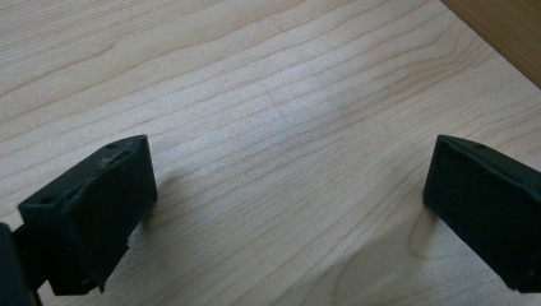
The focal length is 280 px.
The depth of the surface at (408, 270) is 8.5 centimetres.
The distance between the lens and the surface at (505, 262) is 6.1 centimetres.
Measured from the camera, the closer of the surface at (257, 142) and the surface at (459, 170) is the surface at (459, 170).
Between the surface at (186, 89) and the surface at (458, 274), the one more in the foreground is the surface at (458, 274).
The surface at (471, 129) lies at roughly 10.4 centimetres from the camera.
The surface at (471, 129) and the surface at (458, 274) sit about 5.4 centimetres from each other.
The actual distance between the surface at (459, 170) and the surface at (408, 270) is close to 3.6 centimetres.
